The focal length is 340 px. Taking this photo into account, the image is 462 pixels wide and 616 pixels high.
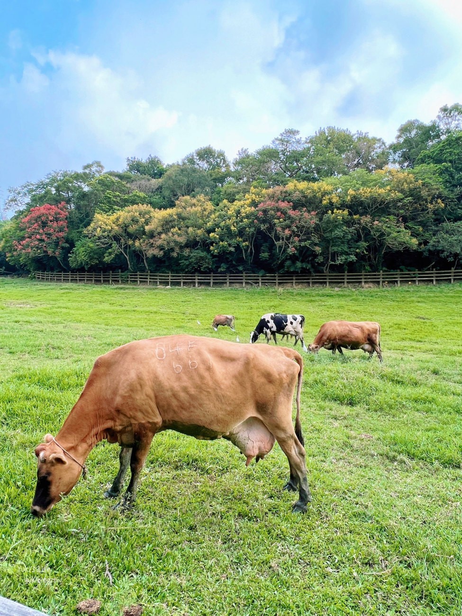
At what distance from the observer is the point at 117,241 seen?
37219 mm

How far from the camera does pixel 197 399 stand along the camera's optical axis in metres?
3.28

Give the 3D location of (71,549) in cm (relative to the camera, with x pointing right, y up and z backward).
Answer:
(-131, -198, -274)

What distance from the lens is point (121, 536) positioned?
9.70 ft

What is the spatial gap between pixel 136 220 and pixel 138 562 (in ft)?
116

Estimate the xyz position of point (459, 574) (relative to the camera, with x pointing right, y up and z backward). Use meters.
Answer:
(1.76, -2.05, -2.58)

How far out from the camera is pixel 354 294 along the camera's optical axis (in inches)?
1013

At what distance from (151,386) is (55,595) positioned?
1.60m

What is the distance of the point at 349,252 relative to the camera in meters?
29.6

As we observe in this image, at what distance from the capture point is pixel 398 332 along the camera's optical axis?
48.8 ft

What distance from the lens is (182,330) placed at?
1540 cm

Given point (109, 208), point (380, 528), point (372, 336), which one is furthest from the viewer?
point (109, 208)

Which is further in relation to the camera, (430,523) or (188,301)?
(188,301)

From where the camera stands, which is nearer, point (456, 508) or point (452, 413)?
point (456, 508)

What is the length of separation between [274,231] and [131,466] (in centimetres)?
2912

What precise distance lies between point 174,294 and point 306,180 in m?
22.3

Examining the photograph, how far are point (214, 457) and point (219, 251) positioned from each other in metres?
28.6

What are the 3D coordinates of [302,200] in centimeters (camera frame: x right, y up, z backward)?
(644, 972, -3038)

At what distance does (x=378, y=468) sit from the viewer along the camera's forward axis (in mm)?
4258

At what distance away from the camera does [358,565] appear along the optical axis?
8.95 ft

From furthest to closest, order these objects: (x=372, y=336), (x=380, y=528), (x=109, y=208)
(x=109, y=208), (x=372, y=336), (x=380, y=528)

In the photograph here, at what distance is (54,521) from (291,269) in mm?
30064

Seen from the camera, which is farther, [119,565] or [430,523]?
[430,523]
